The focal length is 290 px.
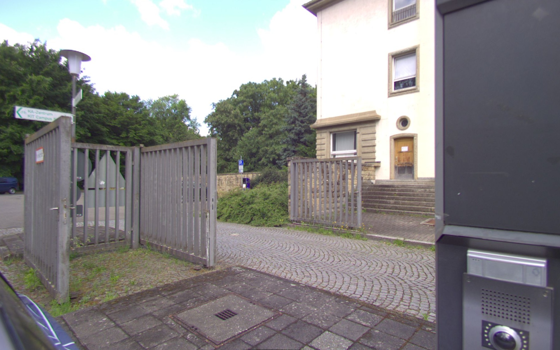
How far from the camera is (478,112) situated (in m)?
12.4

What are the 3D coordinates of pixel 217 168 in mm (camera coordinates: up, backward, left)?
(89, -4875, 975)

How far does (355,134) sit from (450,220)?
8.13m

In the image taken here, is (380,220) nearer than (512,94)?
Yes

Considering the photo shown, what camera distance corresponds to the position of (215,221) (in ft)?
41.9

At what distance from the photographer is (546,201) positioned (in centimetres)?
925

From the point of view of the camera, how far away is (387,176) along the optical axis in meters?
15.1

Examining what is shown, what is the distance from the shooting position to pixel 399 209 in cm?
1148

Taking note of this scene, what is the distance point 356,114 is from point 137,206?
1309 cm

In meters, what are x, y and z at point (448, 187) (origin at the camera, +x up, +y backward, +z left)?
(-0.51, -11.63, -6.92)

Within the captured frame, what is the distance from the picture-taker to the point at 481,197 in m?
10.4

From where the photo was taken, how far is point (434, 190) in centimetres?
1172

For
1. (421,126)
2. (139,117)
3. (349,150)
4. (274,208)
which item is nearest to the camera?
(274,208)

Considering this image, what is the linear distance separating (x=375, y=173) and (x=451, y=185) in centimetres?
399

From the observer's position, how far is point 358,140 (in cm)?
1622

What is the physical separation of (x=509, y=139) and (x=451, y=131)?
2.15 metres

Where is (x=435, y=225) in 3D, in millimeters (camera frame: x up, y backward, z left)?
(-1591, -9206, -5057)

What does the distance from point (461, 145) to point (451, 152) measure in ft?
1.66

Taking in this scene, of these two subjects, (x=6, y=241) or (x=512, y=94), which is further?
(x=512, y=94)

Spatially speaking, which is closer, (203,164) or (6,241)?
(203,164)

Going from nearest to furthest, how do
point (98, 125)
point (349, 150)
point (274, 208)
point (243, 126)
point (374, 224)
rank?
point (374, 224), point (274, 208), point (349, 150), point (98, 125), point (243, 126)

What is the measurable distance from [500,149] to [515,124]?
3.42 ft

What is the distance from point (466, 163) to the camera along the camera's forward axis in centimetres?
1276
